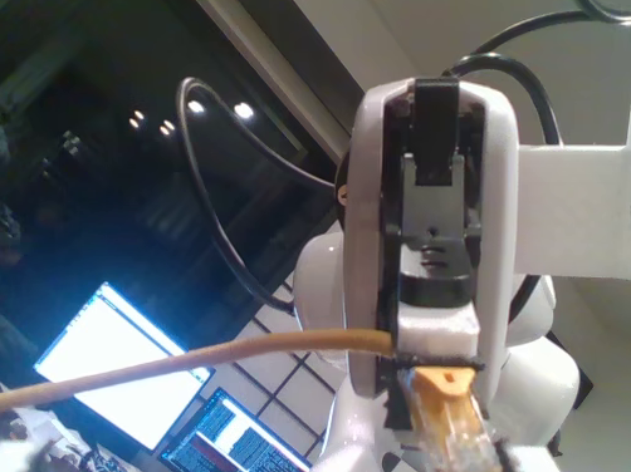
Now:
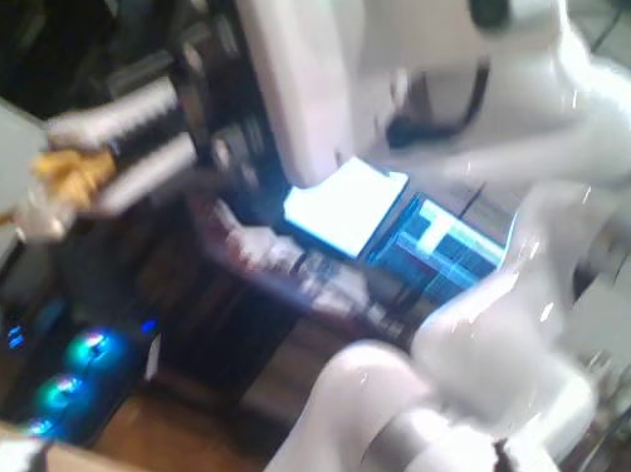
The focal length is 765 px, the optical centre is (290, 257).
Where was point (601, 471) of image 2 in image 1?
out of view
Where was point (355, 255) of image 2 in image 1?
[149, 452]
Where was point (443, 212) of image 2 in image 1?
[240, 412]
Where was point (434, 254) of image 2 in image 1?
[229, 456]
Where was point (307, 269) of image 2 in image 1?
[93, 467]
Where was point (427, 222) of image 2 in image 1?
[225, 422]
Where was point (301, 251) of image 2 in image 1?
[87, 448]
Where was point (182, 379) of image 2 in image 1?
out of view
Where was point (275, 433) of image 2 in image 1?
out of view
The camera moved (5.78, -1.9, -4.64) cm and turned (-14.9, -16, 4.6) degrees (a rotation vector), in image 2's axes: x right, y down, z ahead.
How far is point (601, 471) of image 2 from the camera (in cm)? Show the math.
Match in image 1: out of view, so can't triangulate
Depth by eye ≈ 293.6 cm
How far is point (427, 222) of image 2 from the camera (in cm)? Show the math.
Match in image 1: (225, 422)
Lens distortion: small
Corrected for the turn = (225, 422) rotated by (14.9, 16, -4.6) degrees = (446, 216)
Disparity in x = 446 - 427 = 19 px
Pixels from centre = 446 - 290 = 156 px
Depth = (focal length * move right - pixels from centre * move ahead) / disparity = (765 * 5.78 - 156 * (-4.64)) / 19 = (4421.7 - (-723.84)) / 19 = 5145.54 / 19 = 270.8 cm
